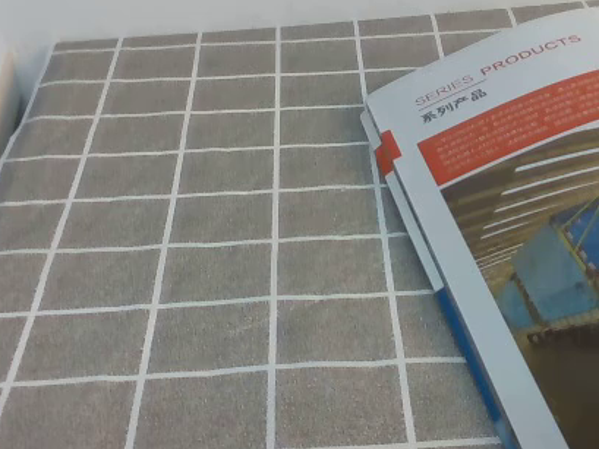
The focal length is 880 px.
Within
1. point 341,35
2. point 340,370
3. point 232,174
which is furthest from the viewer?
point 341,35

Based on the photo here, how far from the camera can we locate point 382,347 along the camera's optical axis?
33.6 cm

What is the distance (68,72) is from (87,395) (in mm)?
270

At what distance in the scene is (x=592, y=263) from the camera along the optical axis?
32.7 centimetres

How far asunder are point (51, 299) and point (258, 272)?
0.280 feet

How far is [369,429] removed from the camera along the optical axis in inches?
11.95

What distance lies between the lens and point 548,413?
0.948 feet

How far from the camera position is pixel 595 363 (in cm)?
29.6

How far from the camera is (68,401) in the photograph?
324mm

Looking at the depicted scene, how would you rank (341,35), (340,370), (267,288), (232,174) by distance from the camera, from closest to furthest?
(340,370), (267,288), (232,174), (341,35)

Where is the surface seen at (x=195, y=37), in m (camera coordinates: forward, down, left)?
(0.572, -0.118, 0.065)

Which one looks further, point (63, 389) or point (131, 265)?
point (131, 265)

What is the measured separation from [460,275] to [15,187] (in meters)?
0.225

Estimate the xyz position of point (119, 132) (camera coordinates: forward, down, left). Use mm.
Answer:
(482, -49, 95)

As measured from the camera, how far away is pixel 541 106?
0.409 meters

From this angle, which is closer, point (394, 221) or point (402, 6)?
point (394, 221)

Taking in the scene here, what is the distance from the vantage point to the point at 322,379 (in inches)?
12.77

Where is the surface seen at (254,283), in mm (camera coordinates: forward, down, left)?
(372, 25, 19)

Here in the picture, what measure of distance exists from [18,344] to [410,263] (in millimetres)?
162

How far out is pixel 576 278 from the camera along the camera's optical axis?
324 mm

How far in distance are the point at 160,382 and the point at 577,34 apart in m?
0.274

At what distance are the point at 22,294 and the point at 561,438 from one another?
22.5 centimetres

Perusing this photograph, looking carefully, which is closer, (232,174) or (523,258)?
(523,258)
